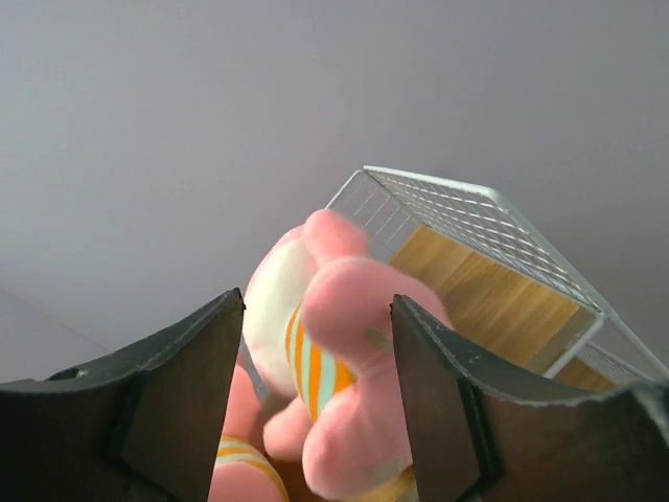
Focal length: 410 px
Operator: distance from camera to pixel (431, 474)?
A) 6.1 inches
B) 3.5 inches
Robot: B) 3.5 inches
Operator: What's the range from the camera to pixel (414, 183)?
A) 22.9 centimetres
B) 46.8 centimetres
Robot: A) 22.9 centimetres
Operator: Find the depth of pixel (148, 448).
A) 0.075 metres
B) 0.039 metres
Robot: A) 0.075 metres
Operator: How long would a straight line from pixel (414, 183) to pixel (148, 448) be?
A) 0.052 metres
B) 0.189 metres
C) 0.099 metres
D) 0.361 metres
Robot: B) 0.189 metres
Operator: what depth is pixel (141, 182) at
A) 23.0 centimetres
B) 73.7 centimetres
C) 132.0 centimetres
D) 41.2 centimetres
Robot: D) 41.2 centimetres
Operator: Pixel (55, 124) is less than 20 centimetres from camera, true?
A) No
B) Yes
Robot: A) No
